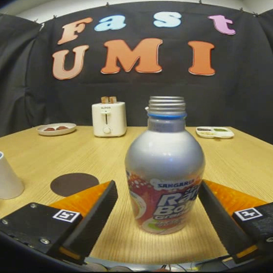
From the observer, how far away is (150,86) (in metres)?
0.85

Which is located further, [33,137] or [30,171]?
[33,137]

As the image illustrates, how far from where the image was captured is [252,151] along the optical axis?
0.42 m

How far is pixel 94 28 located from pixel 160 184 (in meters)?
1.17

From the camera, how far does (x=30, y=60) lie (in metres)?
0.92

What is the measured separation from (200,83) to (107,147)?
0.64 meters

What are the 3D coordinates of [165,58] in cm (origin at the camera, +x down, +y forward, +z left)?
(-50.9, 78.4, -15.7)

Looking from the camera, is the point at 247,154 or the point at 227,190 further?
the point at 247,154

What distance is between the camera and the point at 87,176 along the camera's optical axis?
0.34m

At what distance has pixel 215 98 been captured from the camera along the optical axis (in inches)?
30.83

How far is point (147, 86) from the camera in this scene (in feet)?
2.79

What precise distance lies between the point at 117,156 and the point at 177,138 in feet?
1.21

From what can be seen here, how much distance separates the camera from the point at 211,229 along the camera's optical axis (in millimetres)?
157

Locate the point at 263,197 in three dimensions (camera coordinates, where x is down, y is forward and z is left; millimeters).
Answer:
(136, 191, -221)

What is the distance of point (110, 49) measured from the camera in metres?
0.83

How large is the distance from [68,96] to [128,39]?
22.92 inches

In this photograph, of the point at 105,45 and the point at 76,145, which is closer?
the point at 76,145
